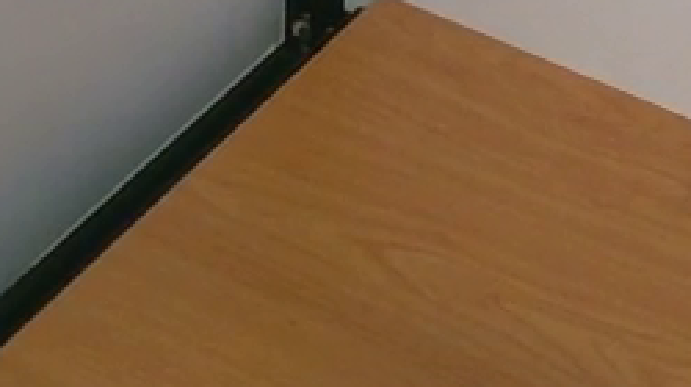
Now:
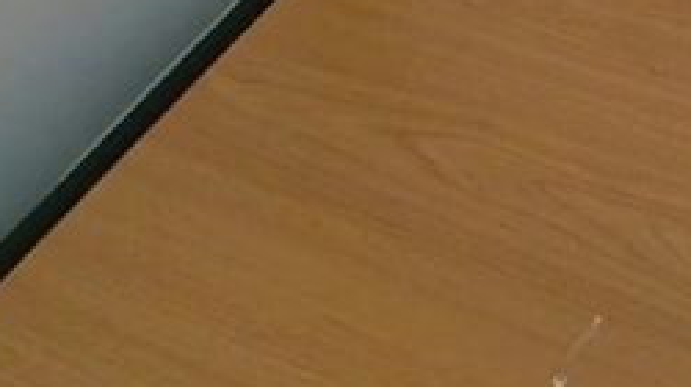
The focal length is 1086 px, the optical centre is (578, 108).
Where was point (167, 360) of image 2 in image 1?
out of view
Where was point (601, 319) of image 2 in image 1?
out of view
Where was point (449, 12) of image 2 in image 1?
[414, 135]
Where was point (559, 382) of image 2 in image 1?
out of view
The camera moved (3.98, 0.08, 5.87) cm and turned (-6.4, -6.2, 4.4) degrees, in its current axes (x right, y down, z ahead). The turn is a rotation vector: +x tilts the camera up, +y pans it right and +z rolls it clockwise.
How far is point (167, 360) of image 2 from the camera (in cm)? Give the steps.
Match in image 1: out of view, so can't triangulate
Depth: about 41.6 cm
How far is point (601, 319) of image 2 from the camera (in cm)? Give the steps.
Match in image 1: out of view, so can't triangulate
Depth: about 44.4 cm
